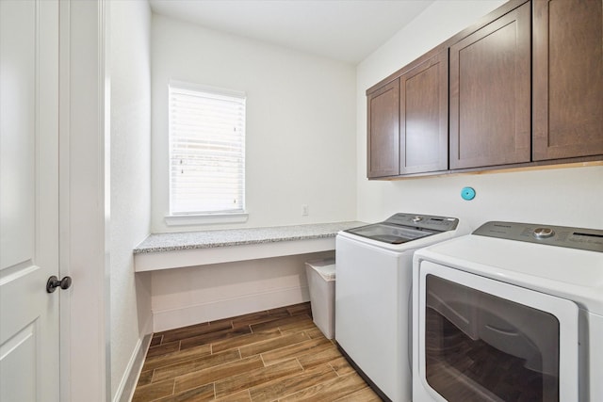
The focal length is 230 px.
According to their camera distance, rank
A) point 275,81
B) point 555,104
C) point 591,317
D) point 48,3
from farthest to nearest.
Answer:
point 275,81, point 555,104, point 48,3, point 591,317

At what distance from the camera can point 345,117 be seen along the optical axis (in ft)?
8.89

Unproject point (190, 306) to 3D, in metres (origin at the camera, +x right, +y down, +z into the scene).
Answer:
(-1.00, 0.95, 2.08)

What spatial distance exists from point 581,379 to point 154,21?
3.14m

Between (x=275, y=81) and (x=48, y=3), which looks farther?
(x=275, y=81)

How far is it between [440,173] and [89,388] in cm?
213

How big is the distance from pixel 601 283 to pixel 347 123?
2375mm

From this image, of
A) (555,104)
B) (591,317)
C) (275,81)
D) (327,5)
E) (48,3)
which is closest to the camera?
(591,317)

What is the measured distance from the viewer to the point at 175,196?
2.03 metres

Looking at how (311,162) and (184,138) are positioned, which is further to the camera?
(311,162)

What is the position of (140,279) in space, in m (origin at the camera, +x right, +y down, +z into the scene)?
(-1.20, 0.58, 1.72)

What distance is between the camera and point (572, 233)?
1107mm

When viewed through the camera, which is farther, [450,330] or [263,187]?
[263,187]

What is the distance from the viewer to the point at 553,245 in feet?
3.61

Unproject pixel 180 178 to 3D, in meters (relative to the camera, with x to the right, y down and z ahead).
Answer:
(-1.08, -0.20, 2.04)

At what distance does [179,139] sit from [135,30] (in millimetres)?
783

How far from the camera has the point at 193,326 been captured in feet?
6.75

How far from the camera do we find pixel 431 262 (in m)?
1.07

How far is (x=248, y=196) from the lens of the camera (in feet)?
7.45

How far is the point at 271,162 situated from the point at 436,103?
4.88 ft

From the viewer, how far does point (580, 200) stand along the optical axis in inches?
45.4

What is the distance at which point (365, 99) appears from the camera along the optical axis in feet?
8.62

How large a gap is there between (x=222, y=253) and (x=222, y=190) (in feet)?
2.28
